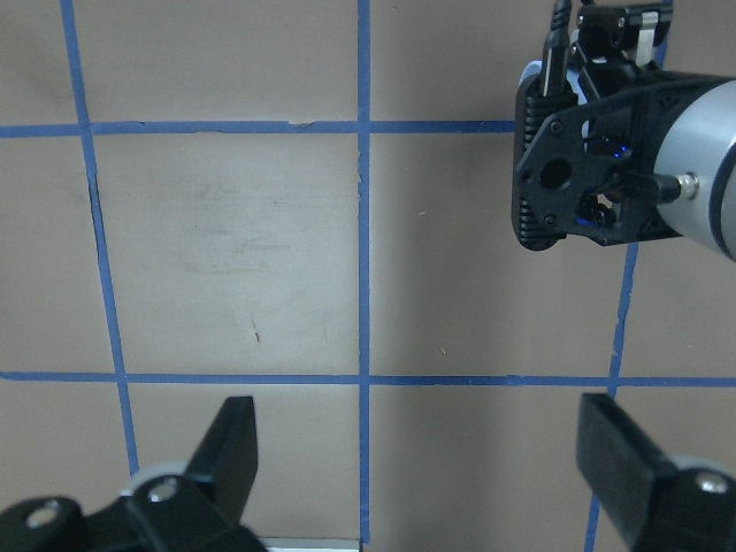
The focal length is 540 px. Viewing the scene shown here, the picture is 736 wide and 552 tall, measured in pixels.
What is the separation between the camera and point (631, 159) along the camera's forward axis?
24.8 centimetres

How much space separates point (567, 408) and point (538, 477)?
0.275ft

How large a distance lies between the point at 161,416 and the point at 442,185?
362 millimetres

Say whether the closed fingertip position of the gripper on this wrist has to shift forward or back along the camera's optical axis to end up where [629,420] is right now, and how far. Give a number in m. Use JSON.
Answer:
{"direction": "back", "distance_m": 0.033}

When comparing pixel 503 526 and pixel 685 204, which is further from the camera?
pixel 503 526

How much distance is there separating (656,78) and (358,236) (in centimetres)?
28.6

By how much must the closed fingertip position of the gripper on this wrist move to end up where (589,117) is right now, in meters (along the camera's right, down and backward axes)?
(0.085, -0.110, -0.084)

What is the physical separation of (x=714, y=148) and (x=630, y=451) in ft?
0.482

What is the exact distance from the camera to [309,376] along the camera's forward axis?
52.9 cm

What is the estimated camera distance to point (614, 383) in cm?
52.3

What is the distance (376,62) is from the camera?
17.46 inches

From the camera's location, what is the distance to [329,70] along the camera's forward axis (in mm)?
446

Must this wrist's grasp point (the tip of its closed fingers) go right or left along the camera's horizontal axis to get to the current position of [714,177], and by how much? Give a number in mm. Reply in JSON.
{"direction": "right", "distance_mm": 116}

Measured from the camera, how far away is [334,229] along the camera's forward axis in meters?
0.485

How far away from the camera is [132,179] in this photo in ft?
1.563

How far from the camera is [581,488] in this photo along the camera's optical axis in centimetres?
55.9

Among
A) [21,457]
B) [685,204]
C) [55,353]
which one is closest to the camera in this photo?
[685,204]

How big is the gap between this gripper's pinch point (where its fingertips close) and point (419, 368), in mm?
369

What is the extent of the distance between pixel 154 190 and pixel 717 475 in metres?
0.474

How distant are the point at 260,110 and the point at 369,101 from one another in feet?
0.305

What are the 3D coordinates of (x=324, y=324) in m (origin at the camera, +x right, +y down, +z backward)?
(-0.050, 0.048, -0.513)

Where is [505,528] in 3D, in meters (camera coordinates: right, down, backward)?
(0.137, 0.273, -0.576)

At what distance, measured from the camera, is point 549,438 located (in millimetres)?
543

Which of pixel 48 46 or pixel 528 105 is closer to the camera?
pixel 528 105

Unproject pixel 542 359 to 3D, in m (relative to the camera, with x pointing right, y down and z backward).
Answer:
(0.158, 0.082, -0.517)

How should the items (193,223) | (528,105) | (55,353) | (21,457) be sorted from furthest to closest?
(21,457), (55,353), (193,223), (528,105)

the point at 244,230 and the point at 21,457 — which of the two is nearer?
the point at 244,230
